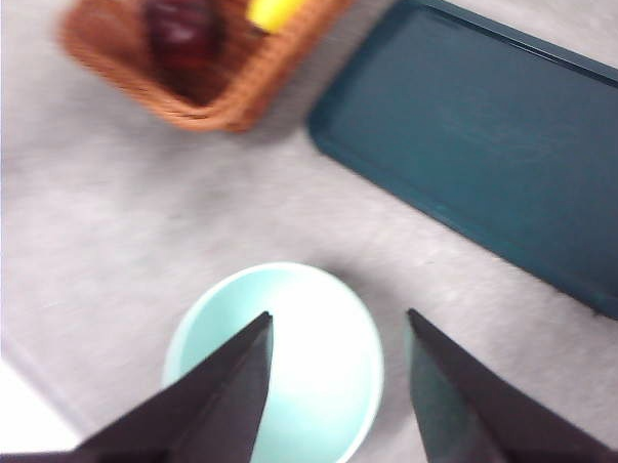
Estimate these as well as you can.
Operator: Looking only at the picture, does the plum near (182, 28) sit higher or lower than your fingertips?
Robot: Higher.
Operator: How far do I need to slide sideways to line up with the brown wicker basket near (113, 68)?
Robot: Left 166 mm.
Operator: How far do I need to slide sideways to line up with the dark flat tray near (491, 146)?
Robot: Right 110 mm.
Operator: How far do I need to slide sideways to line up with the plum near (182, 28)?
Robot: Left 116 mm.
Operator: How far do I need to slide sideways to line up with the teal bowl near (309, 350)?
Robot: Left 19 mm.
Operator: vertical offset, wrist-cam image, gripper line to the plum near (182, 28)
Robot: Up 78 mm.
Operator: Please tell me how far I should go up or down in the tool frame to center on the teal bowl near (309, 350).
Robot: Down 122 mm.
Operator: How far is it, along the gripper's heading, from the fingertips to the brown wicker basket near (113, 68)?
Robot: 258 mm.
